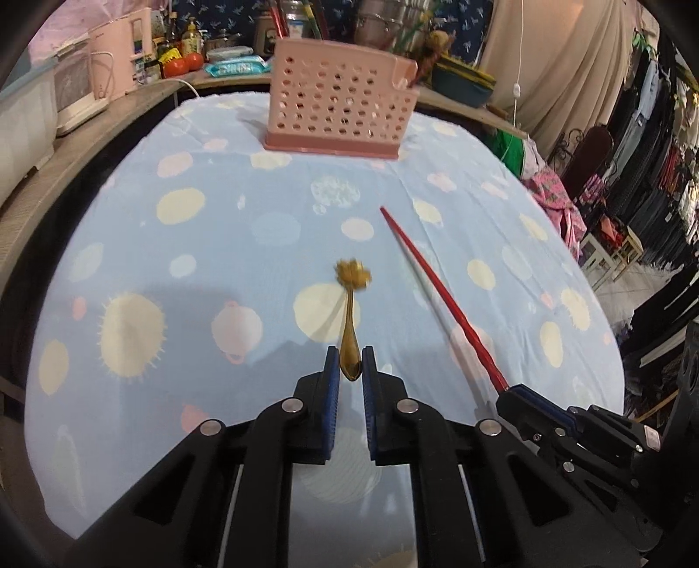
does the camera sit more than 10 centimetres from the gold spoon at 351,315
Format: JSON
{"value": true}

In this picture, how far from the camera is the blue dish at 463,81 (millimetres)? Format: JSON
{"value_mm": 627}

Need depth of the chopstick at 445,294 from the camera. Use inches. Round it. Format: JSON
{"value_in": 8}

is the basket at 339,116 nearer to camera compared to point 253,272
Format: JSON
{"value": false}

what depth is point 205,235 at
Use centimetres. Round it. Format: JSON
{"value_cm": 20}

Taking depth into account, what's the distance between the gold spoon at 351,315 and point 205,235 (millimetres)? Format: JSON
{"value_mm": 139}

